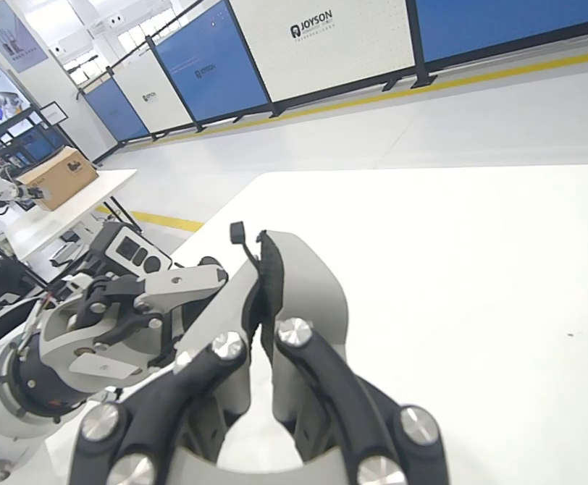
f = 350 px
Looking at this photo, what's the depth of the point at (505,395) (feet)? 0.8
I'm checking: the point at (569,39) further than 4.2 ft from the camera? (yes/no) yes
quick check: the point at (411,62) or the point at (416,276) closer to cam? point at (416,276)
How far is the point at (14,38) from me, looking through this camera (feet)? 12.2
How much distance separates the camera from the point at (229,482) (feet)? 0.2
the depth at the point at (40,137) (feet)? 11.7
